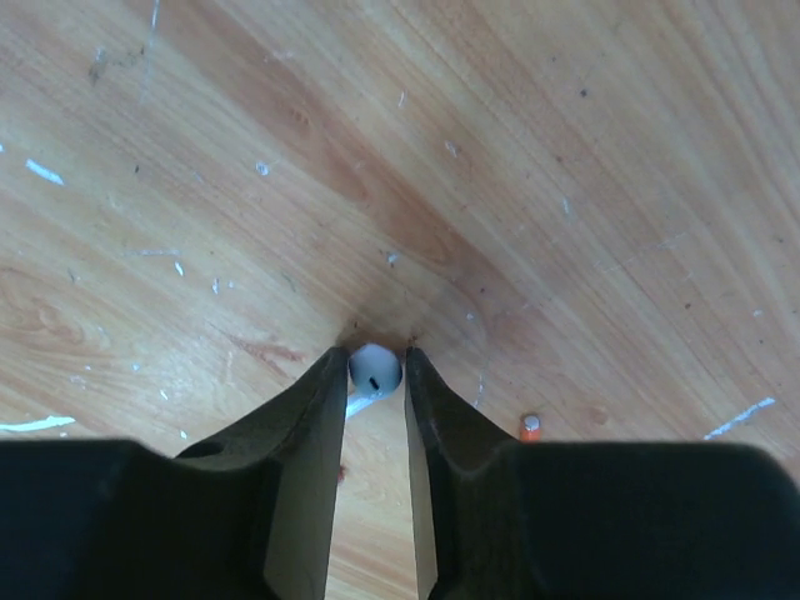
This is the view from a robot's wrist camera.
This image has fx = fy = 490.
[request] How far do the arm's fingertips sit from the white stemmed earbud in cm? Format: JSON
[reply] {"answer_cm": 0.4}
